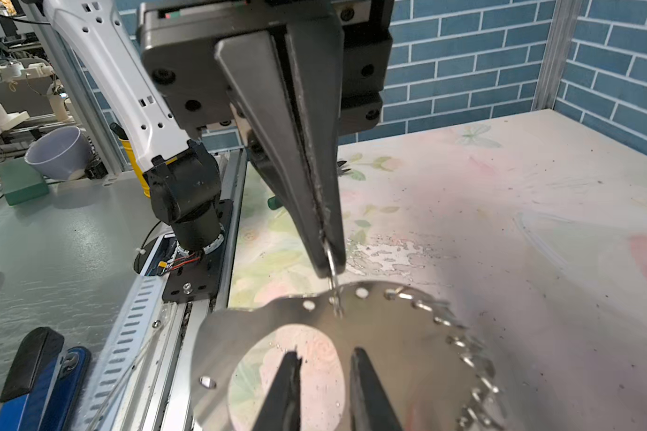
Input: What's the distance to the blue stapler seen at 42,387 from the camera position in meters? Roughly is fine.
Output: ~0.30 metres
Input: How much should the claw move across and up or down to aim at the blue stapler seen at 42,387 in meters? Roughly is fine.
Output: 0.26 metres left, 0.21 metres down
